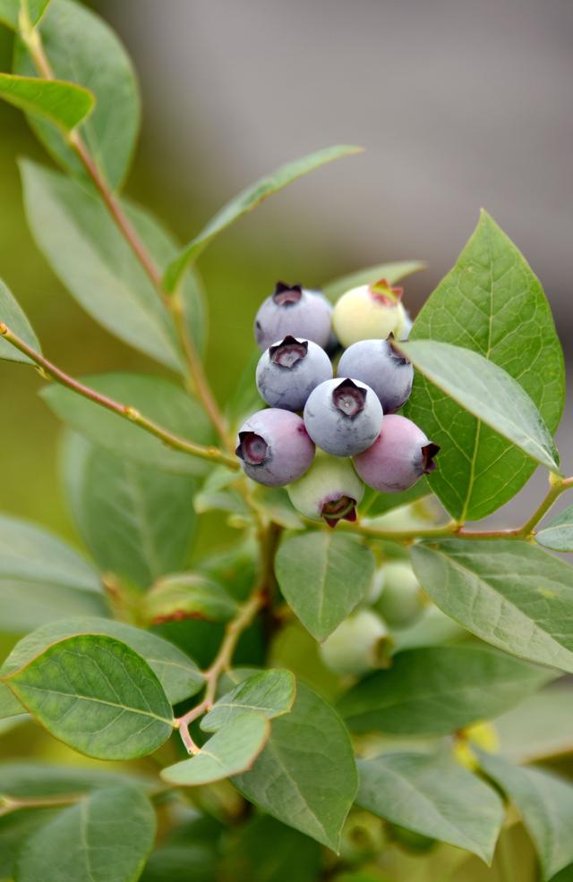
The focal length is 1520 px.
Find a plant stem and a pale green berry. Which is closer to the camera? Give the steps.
Plant stem: pixel (133, 244), depth ≈ 32.5 cm
Pale green berry: pixel (368, 313), depth ≈ 26.3 cm
Depths: 26.3 < 32.5
Closer: pale green berry
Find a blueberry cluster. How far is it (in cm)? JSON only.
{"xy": [333, 400], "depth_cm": 24.1}
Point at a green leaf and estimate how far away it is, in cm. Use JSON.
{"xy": [512, 344], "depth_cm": 25.7}
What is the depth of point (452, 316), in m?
0.256
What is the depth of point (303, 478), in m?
0.256
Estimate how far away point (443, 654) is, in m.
0.315
